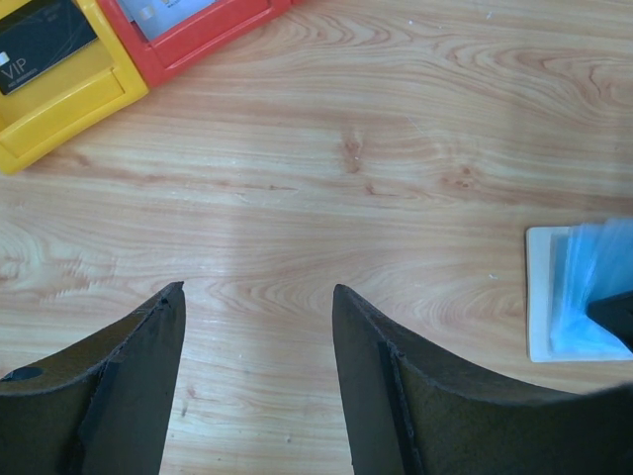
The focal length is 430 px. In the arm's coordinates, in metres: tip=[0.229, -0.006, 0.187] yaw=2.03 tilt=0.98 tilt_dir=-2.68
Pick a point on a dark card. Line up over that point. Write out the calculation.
Dark card: pixel (43, 32)
Spot straight below the gripper: (259, 284)
Offset right in the image ≈ -0.172 m
Offset up in the image ≈ 0.194 m
Image right, in the arm's axes = (cos(yaw), sin(yaw)) = (cos(2.03), sin(2.03)) = (-0.443, 0.896)
Image up, in the arm's axes = (-sin(yaw), cos(yaw)) = (-0.896, -0.443)
Move = offset right · image right + offset up · image up = -0.172 · (-0.443, 0.896) + 0.194 · (-0.896, -0.443) = (-0.098, -0.240) m
Target = tip + move = (0.229, -0.006) + (-0.098, -0.240) = (0.131, -0.246) m
Length of the move = √((-0.098)² + (-0.240)²) = 0.259 m
Lined up before the move (within 0.02 m)? 0.259 ≥ 0.02, so no
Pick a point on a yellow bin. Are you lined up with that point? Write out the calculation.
Yellow bin: pixel (14, 126)
Spot straight below the gripper: (259, 284)
Offset right in the image ≈ -0.168 m
Offset up in the image ≈ 0.105 m
Image right, in the arm's axes = (cos(yaw), sin(yaw)) = (cos(2.03), sin(2.03)) = (-0.443, 0.896)
Image up, in the arm's axes = (-sin(yaw), cos(yaw)) = (-0.896, -0.443)
Move = offset right · image right + offset up · image up = -0.168 · (-0.443, 0.896) + 0.105 · (-0.896, -0.443) = (-0.020, -0.197) m
Target = tip + move = (0.229, -0.006) + (-0.020, -0.197) = (0.209, -0.203) m
Length of the move = √((-0.020)² + (-0.197)²) = 0.198 m
Lined up (within 0.02 m)? 0.198 ≥ 0.02, so no
